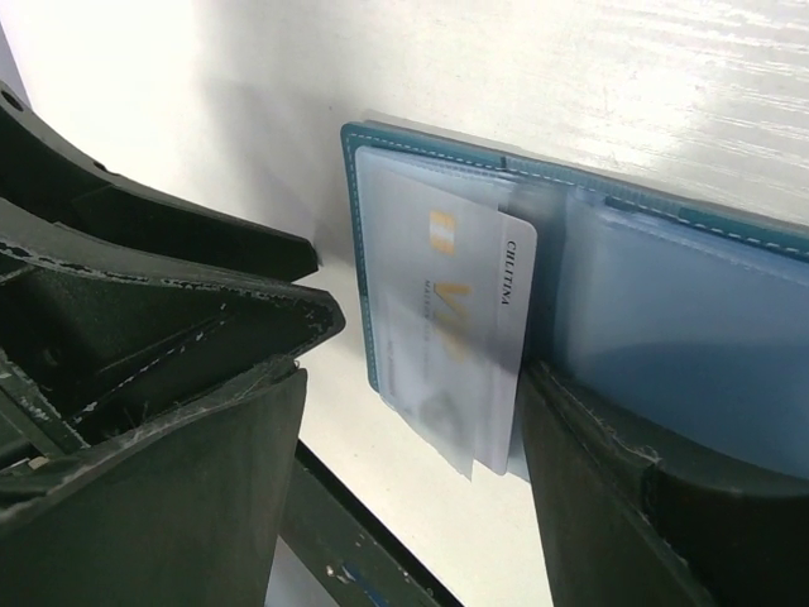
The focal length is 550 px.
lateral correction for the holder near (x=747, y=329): right
